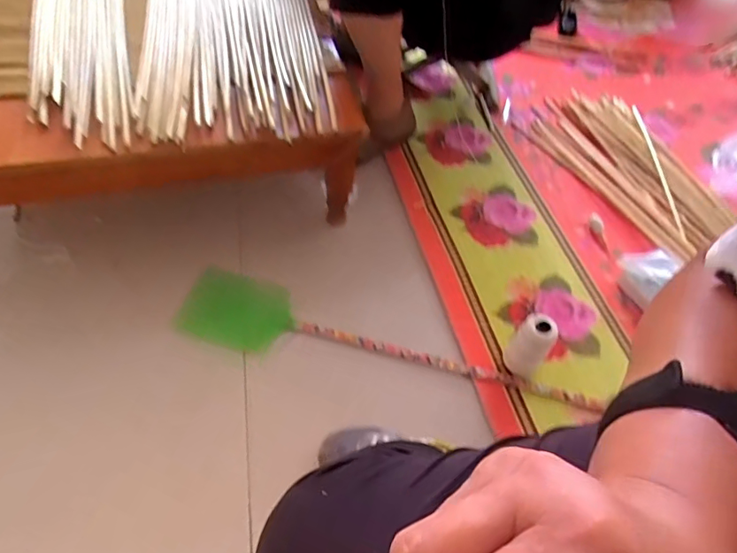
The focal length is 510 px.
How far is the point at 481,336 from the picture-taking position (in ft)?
2.769

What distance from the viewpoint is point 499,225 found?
1.017 meters

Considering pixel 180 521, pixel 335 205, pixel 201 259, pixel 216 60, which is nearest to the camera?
pixel 180 521

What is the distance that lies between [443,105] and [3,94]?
2.779ft

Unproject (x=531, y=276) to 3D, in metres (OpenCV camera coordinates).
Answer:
(0.301, 0.000, 0.952)

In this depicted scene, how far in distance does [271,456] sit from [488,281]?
19.10 inches

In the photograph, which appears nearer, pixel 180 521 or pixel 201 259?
pixel 180 521

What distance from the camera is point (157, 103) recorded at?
2.432 ft

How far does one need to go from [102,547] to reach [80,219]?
1.764 feet

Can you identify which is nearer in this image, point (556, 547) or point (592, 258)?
point (556, 547)

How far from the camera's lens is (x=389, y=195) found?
3.615 ft

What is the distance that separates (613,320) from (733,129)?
32.11 inches

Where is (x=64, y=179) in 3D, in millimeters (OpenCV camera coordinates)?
(-431, -138, 717)

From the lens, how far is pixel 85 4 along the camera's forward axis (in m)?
0.885

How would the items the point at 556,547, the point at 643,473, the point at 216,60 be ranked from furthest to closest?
the point at 216,60 → the point at 643,473 → the point at 556,547

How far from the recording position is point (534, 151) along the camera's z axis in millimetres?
1152

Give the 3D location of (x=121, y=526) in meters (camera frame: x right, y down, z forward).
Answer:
(-0.315, 0.318, 0.651)

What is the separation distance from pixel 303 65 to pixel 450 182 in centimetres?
41.5

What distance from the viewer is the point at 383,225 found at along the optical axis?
1151mm

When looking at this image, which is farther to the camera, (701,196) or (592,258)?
(701,196)

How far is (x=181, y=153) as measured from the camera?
0.729 meters

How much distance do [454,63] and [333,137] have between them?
1.824 ft

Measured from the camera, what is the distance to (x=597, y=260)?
39.05 inches
